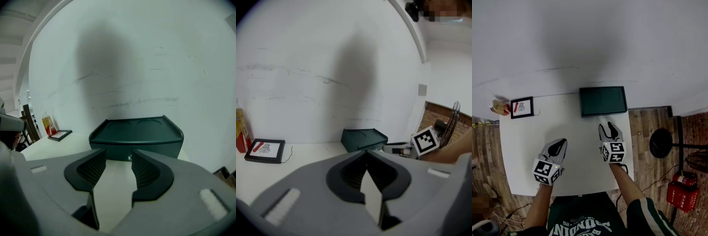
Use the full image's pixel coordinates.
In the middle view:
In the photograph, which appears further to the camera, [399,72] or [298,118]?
[399,72]

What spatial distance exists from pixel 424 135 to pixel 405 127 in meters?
1.070

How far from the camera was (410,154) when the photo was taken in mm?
158

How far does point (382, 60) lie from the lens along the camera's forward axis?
0.327 metres

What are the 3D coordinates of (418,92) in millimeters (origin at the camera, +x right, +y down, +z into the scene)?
(1110, -458, 873)

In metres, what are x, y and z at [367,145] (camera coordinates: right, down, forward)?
(0.060, 0.121, 0.288)

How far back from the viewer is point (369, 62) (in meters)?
0.300

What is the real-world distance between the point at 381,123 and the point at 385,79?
32.5 cm

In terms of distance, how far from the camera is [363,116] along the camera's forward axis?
40.7 centimetres

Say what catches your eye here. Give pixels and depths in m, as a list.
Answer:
- box (363, 139): 0.331 m

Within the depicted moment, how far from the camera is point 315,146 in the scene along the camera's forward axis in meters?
0.285

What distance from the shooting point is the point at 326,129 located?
31.4 cm

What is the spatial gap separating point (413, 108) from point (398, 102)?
685mm

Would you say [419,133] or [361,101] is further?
[361,101]

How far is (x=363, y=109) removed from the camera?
1.267 ft

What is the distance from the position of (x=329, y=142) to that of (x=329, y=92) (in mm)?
241

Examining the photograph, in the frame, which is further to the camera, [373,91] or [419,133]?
[373,91]

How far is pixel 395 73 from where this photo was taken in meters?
0.422
